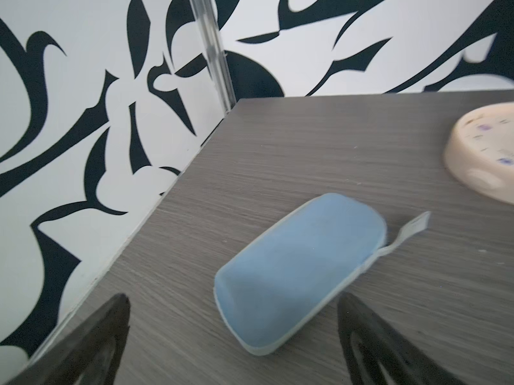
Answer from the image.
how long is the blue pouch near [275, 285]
about 17.8cm
